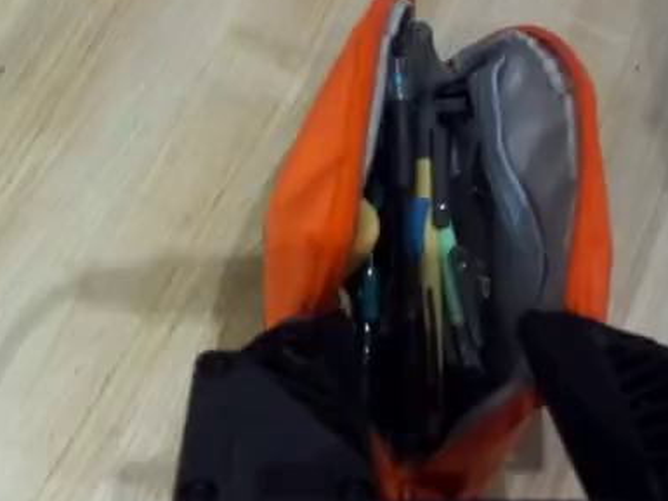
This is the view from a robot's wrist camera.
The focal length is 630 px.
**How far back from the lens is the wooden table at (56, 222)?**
In camera coordinates, the wooden table at (56, 222) has a depth of 11.0 in.

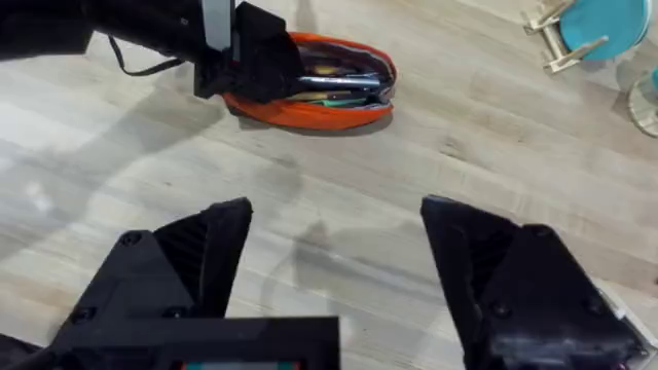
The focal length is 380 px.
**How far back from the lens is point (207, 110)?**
In camera coordinates, point (207, 110) has a depth of 20.2 in.

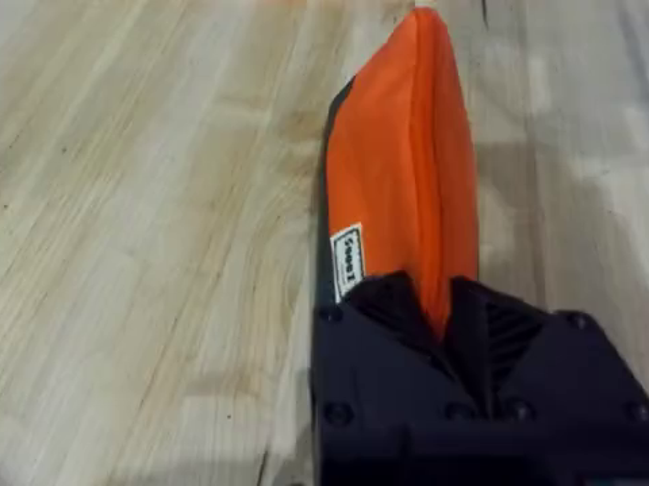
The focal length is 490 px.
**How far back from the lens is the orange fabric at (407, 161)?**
In camera coordinates, the orange fabric at (407, 161) has a depth of 8.0 in.

